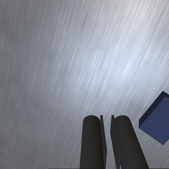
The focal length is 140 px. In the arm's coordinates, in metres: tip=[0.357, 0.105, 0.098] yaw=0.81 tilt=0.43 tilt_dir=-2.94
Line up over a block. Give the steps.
Block: at (164, 117)
Spot straight below the gripper: (123, 93)
Gap right in the image ≈ 0.039 m
Gap up in the image ≈ -0.012 m
Image right, in the arm's axes = (cos(yaw), sin(yaw)) = (cos(0.81), sin(0.81)) = (0.689, 0.724)
Image up, in the arm's axes = (-sin(yaw), cos(yaw)) = (-0.724, 0.689)
Move = gap right × image right + gap up × image up = 0.039 × (0.689, 0.724) + (-0.012) × (-0.724, 0.689) = (0.036, 0.020) m
New position = tip + move = (0.357, 0.105) + (0.036, 0.020) = (0.393, 0.125) m
Distance to move = √(0.036² + 0.020²) = 0.041 m
Lined up already (within 0.02 m)? 0.041 ≥ 0.02, so no
